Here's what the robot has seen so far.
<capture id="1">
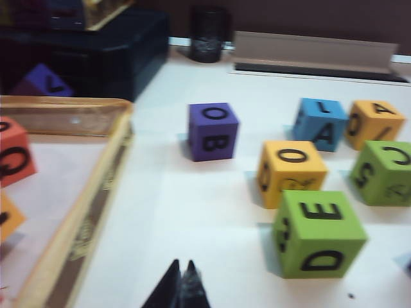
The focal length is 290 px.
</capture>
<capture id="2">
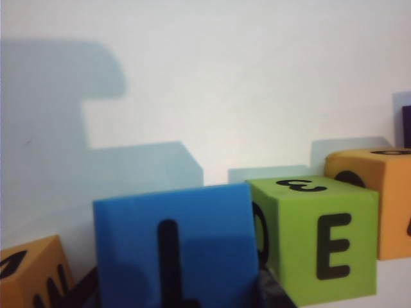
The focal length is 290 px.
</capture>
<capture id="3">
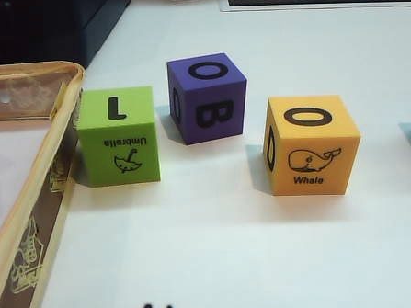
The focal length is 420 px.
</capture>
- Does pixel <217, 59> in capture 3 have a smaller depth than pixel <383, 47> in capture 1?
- Yes
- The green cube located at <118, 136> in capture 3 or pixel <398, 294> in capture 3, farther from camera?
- The green cube located at <118, 136> in capture 3
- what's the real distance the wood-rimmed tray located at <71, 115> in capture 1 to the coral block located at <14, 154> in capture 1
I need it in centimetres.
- About 8.6 cm
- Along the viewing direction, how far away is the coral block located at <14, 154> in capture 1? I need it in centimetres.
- About 28.4 cm
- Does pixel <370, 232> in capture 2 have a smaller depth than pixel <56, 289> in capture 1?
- Yes
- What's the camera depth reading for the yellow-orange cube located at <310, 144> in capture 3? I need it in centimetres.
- About 26.2 cm
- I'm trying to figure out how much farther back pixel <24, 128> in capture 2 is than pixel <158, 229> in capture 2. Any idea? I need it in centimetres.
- About 6.3 cm
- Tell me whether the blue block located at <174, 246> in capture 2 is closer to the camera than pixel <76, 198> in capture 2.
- Yes
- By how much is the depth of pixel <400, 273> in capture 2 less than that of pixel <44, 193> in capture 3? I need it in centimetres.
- 4.5 cm
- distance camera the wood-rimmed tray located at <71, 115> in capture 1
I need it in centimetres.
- About 35.2 cm
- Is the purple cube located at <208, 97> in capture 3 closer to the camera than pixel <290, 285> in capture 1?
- No
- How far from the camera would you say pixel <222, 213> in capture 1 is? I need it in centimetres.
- About 28.4 cm
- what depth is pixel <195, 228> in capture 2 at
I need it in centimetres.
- About 9.2 cm
